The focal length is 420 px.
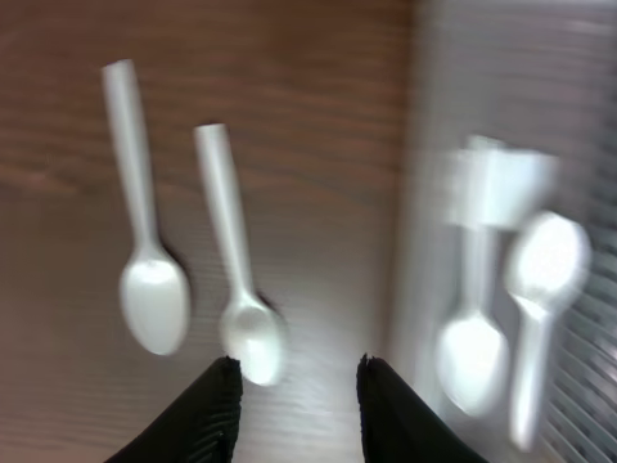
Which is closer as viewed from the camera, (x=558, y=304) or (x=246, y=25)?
(x=246, y=25)

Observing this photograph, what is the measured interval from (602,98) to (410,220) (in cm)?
12.7

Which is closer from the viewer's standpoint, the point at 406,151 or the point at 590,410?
the point at 406,151

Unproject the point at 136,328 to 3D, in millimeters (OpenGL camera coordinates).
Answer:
(-110, -62, -262)

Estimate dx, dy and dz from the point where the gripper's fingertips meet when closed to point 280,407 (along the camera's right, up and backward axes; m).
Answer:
(-0.015, -0.085, -0.187)

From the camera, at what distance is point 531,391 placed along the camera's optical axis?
28.4 centimetres

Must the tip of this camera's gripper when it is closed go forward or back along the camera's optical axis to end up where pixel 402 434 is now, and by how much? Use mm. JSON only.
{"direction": "back", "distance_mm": 34}

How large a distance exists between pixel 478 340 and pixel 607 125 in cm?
14.9

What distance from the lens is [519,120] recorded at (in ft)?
0.798

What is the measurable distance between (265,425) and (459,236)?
0.591 ft

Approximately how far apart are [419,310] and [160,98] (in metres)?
0.202

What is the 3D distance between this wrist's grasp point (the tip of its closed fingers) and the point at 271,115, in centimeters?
17.4

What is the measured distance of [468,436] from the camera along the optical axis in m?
0.294

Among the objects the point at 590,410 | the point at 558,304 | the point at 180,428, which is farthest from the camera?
the point at 590,410

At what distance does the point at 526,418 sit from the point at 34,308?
33.5cm

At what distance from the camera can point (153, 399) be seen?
0.275 m

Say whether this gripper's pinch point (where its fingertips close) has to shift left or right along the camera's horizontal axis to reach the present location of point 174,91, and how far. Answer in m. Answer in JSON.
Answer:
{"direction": "left", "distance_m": 0.071}

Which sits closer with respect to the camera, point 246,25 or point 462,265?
point 246,25

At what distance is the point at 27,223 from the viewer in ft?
0.796

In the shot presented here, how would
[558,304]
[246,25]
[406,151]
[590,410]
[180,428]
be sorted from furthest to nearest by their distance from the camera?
[590,410], [558,304], [406,151], [246,25], [180,428]

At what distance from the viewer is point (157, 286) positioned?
25.6 cm

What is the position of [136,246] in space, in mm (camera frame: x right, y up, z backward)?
(-104, -9, -250)

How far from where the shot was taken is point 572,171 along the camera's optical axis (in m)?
0.252

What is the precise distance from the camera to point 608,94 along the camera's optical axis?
0.242 meters

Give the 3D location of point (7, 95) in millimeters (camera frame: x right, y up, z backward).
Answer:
(-168, 76, -225)

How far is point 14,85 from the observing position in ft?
0.736

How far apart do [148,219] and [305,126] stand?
0.353 ft
